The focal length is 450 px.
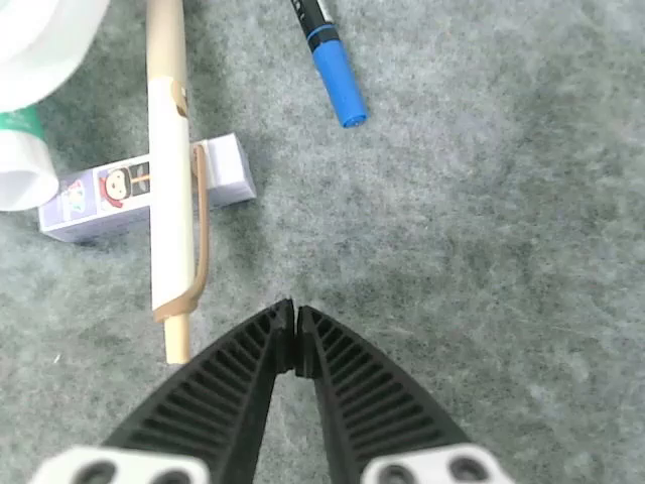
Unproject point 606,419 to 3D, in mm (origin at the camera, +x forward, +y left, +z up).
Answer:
(135, -82, -53)

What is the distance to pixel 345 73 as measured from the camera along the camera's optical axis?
0.140m

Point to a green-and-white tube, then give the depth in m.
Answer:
(21, 151), 0.125 m

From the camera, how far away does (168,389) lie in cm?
9.1

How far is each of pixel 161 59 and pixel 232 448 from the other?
11.0 cm

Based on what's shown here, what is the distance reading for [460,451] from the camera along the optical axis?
75 mm

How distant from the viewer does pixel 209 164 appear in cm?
13.3

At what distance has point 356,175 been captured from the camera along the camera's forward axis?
14.7 centimetres

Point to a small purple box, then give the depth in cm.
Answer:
[225,171], 13.2 cm

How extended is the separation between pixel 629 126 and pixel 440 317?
8.4 centimetres

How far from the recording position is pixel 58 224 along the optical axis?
5.32 inches

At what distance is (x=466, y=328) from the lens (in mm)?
140

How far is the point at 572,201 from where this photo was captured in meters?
0.142

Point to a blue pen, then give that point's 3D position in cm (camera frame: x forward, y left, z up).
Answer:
[334, 71], at (14.0, -0.1, 5.3)

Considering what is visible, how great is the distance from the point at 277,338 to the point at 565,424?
0.091 meters

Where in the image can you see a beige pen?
(168,151)

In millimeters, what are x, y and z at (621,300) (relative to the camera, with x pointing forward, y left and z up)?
(138, -88, -18)

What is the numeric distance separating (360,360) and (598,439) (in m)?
0.084
